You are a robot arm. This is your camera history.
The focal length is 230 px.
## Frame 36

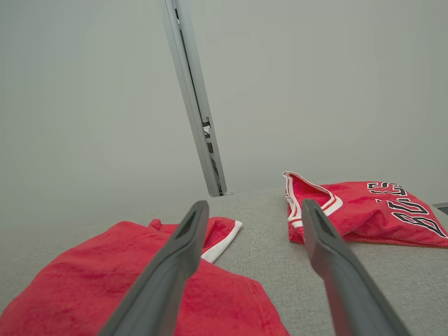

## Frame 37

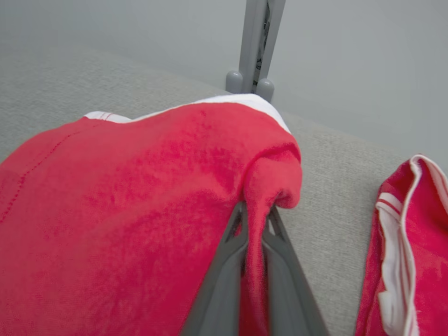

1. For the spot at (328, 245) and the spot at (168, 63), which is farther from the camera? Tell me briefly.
The spot at (168, 63).
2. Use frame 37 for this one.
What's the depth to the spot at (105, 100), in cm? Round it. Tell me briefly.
I'd estimate 24 centimetres.
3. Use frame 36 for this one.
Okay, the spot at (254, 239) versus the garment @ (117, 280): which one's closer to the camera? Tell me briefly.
The garment @ (117, 280) is the nearer one.
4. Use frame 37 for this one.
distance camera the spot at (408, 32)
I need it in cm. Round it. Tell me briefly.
It's about 31 centimetres away.
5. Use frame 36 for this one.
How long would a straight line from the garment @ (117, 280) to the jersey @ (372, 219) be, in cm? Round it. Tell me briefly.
That's roughly 29 centimetres.
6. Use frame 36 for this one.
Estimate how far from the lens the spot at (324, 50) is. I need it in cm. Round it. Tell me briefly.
58 centimetres or so.
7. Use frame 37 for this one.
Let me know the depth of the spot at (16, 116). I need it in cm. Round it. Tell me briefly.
21 centimetres.
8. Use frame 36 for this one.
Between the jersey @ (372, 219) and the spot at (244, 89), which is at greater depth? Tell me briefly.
The more distant is the spot at (244, 89).
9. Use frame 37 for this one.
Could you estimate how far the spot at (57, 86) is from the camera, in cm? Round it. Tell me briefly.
The camera is 25 centimetres from the spot at (57, 86).
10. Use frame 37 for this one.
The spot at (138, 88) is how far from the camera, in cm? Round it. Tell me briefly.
The camera is 27 centimetres from the spot at (138, 88).
